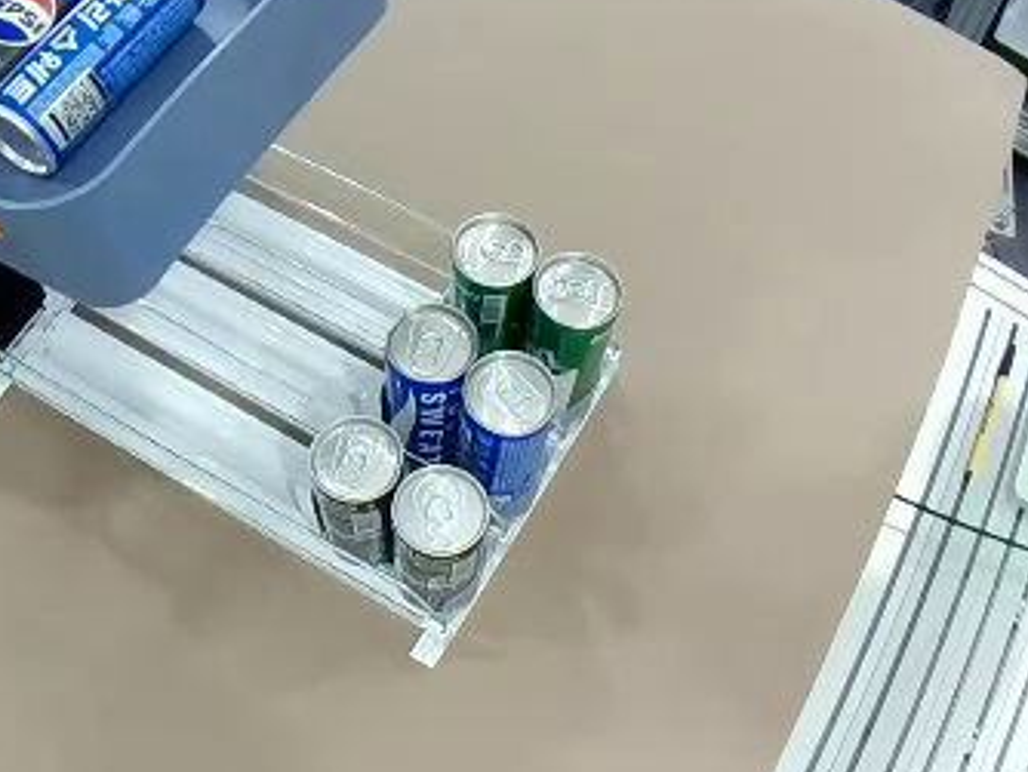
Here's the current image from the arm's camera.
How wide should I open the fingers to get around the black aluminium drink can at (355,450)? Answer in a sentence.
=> It's about 0.043 meters across.
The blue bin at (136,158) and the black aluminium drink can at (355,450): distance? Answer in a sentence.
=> They're about 0.206 meters apart.
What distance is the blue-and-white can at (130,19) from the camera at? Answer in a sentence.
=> Its depth is about 0.530 meters.
